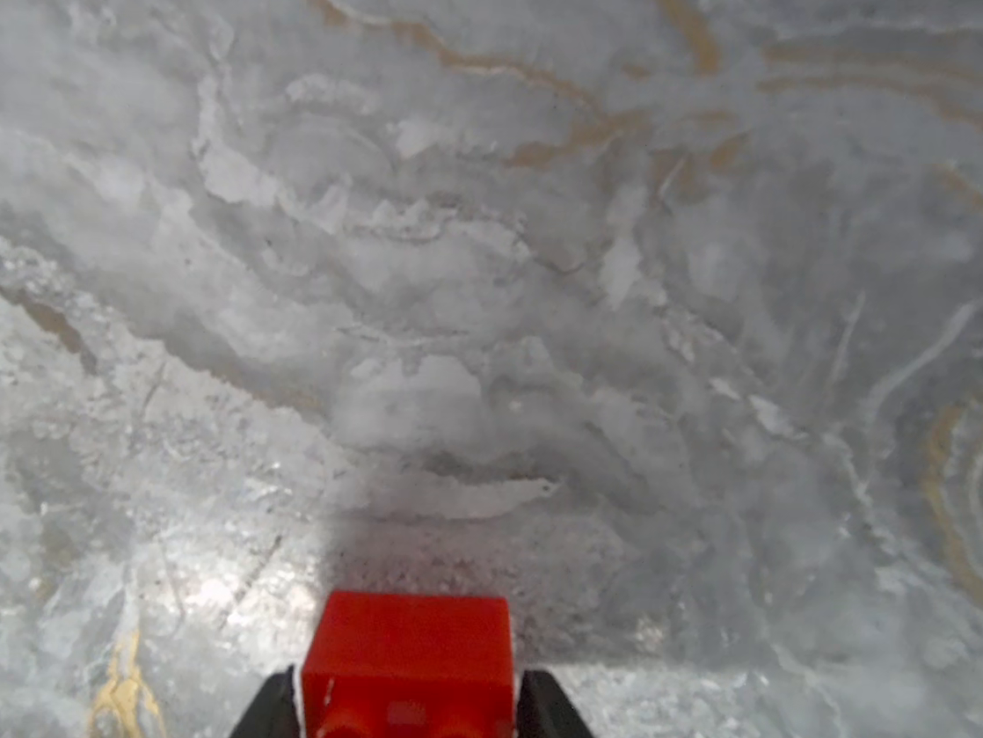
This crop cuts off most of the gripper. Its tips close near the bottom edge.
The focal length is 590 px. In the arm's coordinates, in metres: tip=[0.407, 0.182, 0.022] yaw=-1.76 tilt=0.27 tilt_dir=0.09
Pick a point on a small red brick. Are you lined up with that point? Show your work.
Small red brick: at (408, 734)
Going straight down, the gripper lands at: (418, 709)
Offset right in the image: about -0.001 m
Offset up in the image: about 0.004 m
Image right, in the arm's axes = (cos(yaw), sin(yaw)) = (cos(-1.76), sin(-1.76)) = (-0.188, -0.982)
Image up, in the arm's axes = (-sin(yaw), cos(yaw)) = (0.982, -0.188)
Move = offset right * image right + offset up * image up = -0.001 * (-0.188, -0.982) + 0.004 * (0.982, -0.188) = (0.004, 0.000) m
Goal = tip + move = (0.407, 0.182) + (0.004, 0.000) = (0.411, 0.182) m
Length of the move = sqrt(0.004^2 + 0.000^2) = 0.004 m
Lined up (within 0.02 m)? 0.004 < 0.02, so yes
